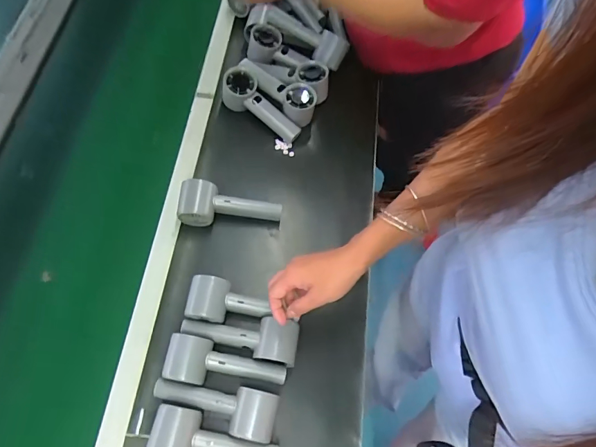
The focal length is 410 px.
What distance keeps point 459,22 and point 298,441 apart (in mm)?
602

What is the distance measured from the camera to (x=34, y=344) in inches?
30.93

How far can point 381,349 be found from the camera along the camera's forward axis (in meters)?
0.877

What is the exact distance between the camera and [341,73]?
0.809m

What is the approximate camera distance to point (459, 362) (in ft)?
1.378

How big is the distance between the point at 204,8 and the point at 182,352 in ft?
2.910

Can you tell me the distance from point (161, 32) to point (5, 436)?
1030mm

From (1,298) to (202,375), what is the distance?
45.8cm

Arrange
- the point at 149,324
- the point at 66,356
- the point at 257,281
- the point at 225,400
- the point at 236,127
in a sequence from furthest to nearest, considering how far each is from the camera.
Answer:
the point at 66,356, the point at 236,127, the point at 257,281, the point at 149,324, the point at 225,400

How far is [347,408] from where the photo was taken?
1.825ft

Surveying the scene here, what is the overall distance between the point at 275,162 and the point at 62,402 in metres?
0.635

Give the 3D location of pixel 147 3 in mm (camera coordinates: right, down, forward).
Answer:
(-393, -575, 1074)

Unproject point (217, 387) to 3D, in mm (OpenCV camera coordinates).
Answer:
(-111, 224, 565)

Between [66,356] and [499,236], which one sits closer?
[499,236]

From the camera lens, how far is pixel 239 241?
2.162ft

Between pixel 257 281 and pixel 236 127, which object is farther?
pixel 236 127

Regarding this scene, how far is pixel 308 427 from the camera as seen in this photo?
54.9cm

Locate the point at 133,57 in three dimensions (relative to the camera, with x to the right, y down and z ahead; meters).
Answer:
(-0.504, -0.506, 1.256)

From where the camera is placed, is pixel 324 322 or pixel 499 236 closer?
pixel 499 236

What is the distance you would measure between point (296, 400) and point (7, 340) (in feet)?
1.856

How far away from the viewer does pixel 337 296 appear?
0.478 metres

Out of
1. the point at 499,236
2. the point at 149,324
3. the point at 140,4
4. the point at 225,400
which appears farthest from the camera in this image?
the point at 140,4

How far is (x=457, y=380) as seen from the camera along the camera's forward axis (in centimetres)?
43.0
